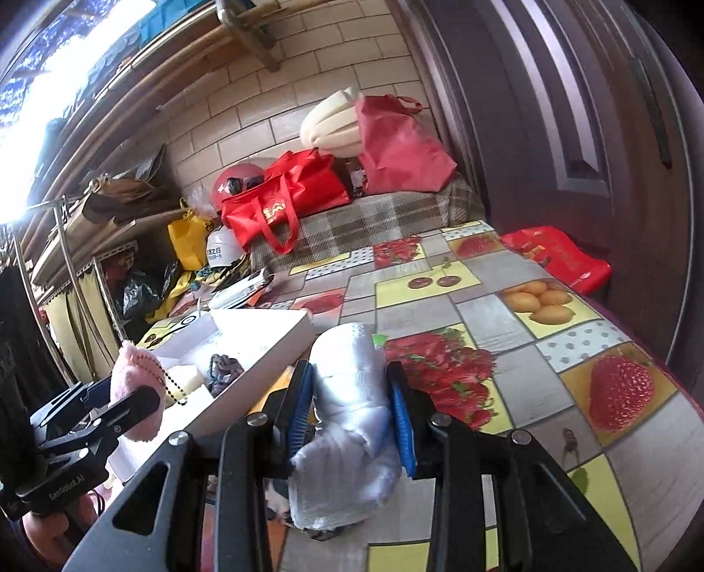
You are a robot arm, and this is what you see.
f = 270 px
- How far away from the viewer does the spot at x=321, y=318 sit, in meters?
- 0.406 meters.
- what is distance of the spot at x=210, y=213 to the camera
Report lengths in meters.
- 0.948 meters.
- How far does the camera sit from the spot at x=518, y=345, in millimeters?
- 218 millimeters.
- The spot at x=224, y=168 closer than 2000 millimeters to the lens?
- Yes.
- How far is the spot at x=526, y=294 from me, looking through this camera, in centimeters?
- 28.4 centimeters.
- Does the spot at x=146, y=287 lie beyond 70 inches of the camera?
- No.
